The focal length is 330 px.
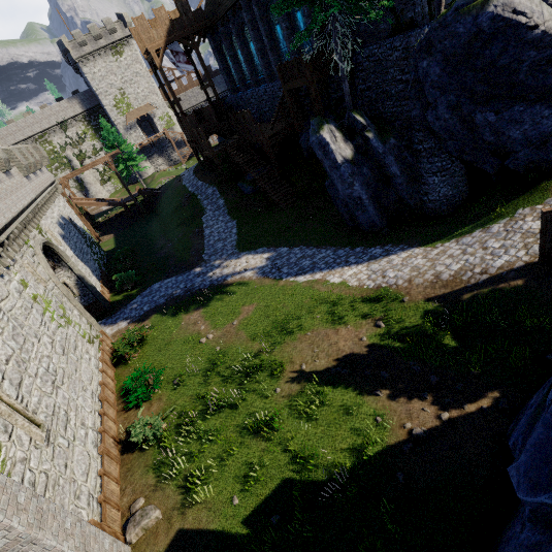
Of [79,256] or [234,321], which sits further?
[79,256]

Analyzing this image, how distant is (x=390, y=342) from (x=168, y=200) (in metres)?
32.2

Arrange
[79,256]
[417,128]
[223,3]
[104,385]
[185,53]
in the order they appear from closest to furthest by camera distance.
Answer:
[104,385], [417,128], [79,256], [223,3], [185,53]

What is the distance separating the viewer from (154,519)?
387 inches

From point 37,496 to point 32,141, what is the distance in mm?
66369

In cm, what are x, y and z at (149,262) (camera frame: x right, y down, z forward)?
(-1091, -109, 2820)

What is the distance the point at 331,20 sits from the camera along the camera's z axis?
15.4 m

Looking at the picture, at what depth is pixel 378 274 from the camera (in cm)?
1540

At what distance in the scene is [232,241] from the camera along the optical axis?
24.8 meters

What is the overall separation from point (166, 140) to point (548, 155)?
62022 mm

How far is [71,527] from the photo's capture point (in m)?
7.91

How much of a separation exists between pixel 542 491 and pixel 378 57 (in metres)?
19.3

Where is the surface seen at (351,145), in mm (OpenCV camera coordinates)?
(3988, -6858, 17810)

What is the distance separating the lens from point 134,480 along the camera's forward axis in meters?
11.3

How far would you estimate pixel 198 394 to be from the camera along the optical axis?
45.1ft

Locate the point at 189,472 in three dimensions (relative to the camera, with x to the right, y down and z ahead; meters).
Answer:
(-2.90, 6.57, 10.80)

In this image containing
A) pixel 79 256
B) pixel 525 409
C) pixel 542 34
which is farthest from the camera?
pixel 79 256

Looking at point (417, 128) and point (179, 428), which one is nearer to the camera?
point (179, 428)

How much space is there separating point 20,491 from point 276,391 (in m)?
7.60

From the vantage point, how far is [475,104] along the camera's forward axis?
509 inches

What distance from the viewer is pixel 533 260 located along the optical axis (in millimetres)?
11410

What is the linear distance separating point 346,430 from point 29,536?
8.11 meters

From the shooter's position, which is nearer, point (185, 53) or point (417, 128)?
point (417, 128)
